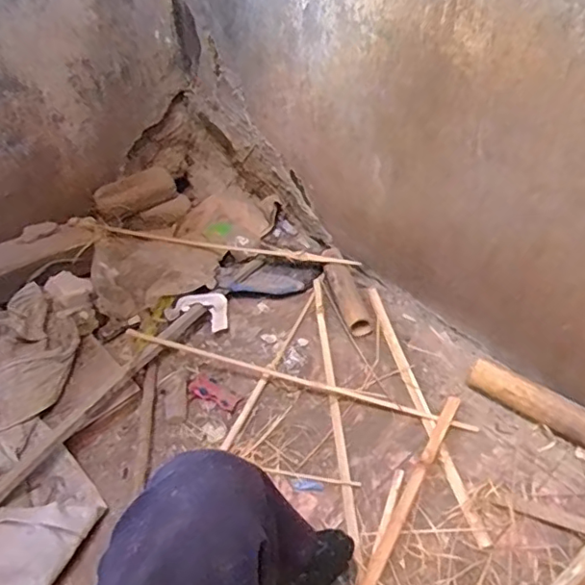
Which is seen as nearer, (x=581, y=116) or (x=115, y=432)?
(x=581, y=116)

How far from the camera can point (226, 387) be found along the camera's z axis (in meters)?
1.203

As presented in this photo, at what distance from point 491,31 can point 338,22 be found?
30.0 cm

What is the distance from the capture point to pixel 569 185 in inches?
33.63

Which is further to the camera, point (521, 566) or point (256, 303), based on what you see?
point (256, 303)

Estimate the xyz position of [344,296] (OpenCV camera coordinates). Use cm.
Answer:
(12.2, 1.0, 132.6)

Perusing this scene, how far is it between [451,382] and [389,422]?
0.532 ft

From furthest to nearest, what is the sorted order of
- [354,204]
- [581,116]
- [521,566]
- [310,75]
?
[354,204]
[310,75]
[521,566]
[581,116]

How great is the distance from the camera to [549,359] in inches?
42.61

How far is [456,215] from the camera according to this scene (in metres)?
1.067

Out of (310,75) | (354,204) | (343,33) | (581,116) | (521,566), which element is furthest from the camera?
(354,204)

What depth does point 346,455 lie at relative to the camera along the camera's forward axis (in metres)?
1.089

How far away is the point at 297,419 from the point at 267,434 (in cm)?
6.9

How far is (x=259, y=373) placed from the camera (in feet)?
4.010

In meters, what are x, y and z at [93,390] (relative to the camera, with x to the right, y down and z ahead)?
(-0.402, 0.197, 1.156)

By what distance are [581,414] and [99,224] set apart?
1.163 meters

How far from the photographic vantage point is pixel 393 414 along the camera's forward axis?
1.133m

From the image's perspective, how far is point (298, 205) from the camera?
1.443 meters

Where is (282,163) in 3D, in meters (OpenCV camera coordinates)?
(-0.025, -0.316, 1.395)

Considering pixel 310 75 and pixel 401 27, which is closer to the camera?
pixel 401 27

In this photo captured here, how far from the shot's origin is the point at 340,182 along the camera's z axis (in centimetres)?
126.2

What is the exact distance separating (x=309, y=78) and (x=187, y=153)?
59.0cm

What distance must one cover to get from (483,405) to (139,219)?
0.957m
